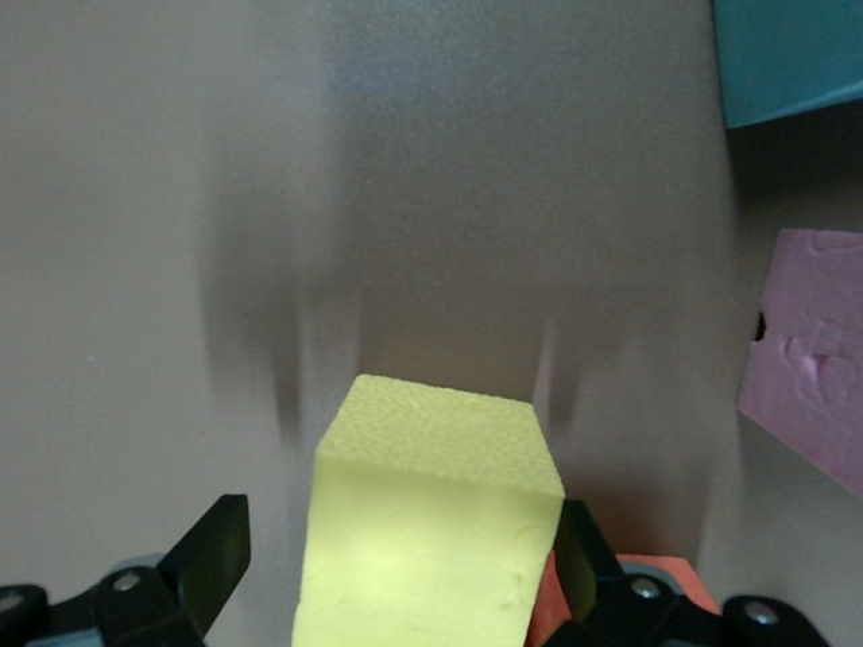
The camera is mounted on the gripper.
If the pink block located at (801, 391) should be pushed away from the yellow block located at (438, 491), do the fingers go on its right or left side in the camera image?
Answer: left
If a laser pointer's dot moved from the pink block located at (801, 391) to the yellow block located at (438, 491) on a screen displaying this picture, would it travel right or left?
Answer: left
